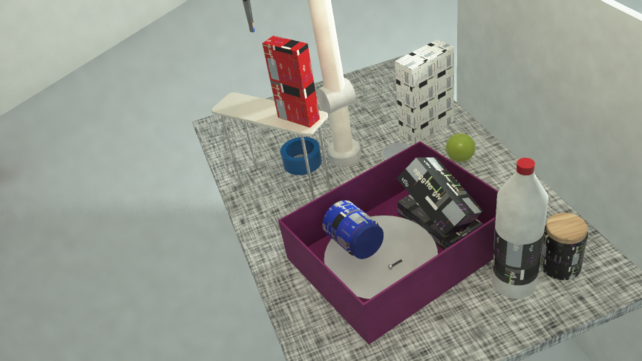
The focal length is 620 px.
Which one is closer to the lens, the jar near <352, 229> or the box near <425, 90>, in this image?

the jar

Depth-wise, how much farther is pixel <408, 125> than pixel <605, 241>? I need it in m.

approximately 0.33 m

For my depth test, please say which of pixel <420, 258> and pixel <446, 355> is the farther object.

pixel <420, 258>

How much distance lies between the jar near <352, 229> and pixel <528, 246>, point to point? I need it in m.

approximately 0.35 m

